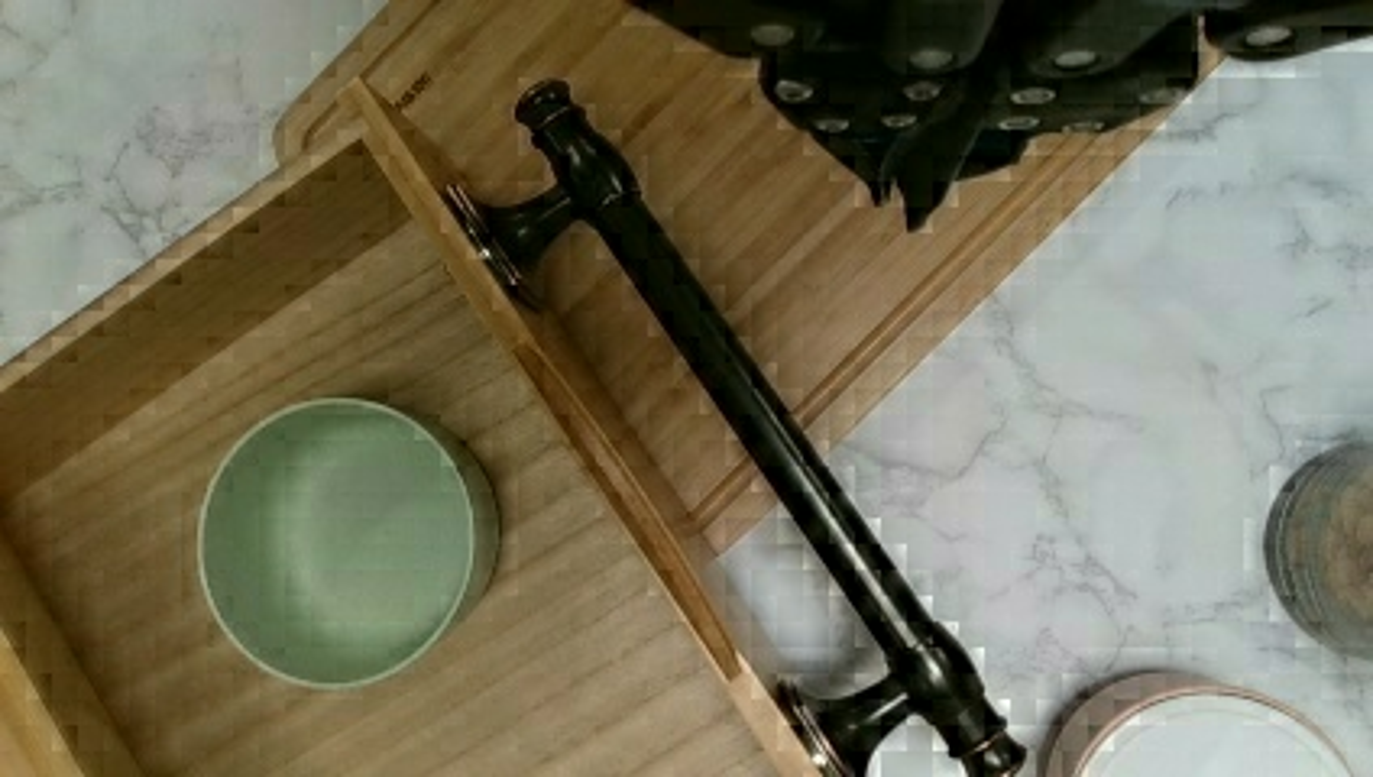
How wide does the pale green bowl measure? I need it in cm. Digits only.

11.5

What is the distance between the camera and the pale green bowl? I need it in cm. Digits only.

43.9

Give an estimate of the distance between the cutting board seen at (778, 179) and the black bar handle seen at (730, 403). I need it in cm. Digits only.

13.1

